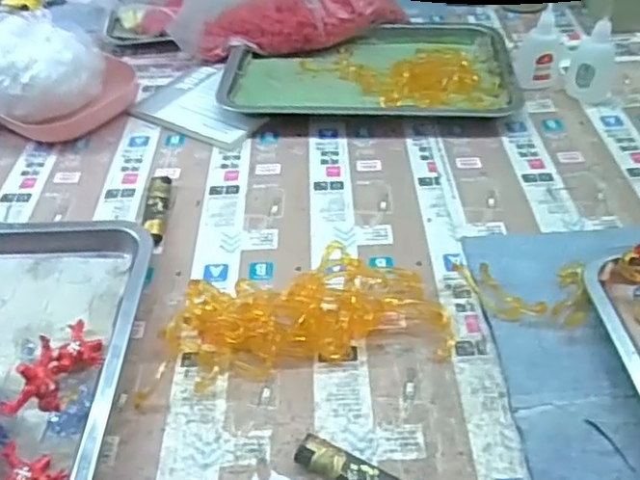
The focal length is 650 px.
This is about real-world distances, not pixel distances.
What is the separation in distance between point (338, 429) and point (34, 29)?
0.49 metres

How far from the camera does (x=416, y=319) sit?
0.47 m

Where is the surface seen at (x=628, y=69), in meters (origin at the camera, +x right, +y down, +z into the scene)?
(0.339, -0.186, 0.709)

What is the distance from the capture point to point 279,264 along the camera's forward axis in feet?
1.68

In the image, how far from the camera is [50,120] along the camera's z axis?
0.64m

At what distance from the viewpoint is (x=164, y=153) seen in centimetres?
62.6

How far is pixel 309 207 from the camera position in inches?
22.09

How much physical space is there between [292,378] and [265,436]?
0.04m

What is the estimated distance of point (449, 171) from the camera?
59.1 centimetres

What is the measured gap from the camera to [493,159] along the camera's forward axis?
60.2cm

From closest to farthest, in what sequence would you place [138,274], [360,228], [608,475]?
[608,475] → [138,274] → [360,228]

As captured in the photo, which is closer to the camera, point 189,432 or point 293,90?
point 189,432

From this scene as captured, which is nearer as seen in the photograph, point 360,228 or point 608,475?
point 608,475

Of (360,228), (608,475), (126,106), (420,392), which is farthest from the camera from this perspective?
(126,106)

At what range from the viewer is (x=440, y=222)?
21.32 inches

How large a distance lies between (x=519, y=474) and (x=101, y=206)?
1.312 feet

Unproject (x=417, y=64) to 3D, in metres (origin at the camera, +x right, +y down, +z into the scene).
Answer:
(0.105, -0.189, 0.694)

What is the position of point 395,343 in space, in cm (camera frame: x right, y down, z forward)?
(5.3, 7.3, 45.3)

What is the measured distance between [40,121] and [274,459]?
42.5 cm

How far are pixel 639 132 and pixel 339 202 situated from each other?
305 mm

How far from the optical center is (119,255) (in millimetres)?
521

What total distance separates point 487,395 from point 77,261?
32.6 cm

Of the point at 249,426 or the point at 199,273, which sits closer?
the point at 249,426
